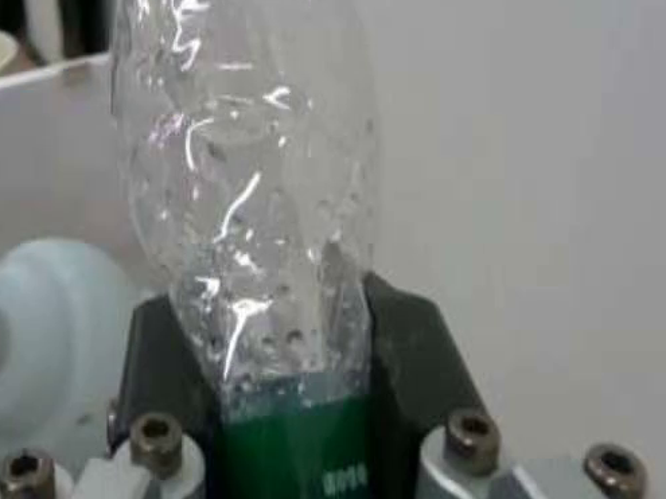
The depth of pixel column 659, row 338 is 50 cm.
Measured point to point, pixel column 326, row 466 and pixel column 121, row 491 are 4 cm apart.
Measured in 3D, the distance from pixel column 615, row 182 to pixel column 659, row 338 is 9 cm.
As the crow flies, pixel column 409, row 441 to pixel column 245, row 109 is 5 cm.
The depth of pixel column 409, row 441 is 10 cm.
